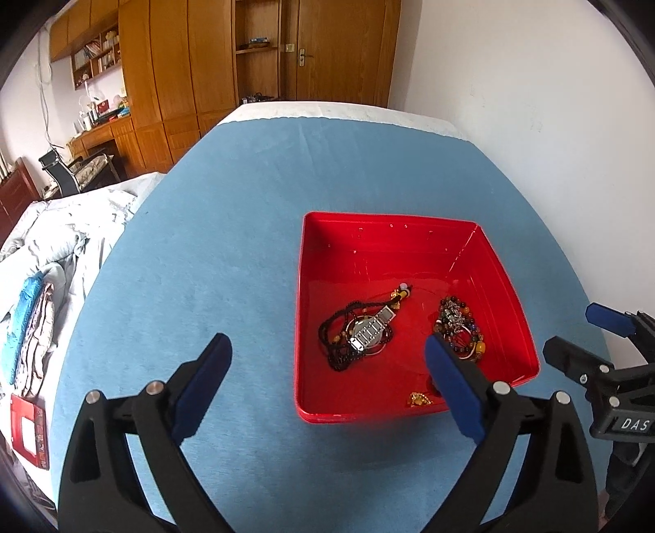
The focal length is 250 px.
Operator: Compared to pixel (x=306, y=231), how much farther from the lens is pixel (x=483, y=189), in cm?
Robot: 23.9
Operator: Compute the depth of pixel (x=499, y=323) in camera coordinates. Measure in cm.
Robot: 25.9
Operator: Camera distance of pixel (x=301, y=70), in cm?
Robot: 198.8
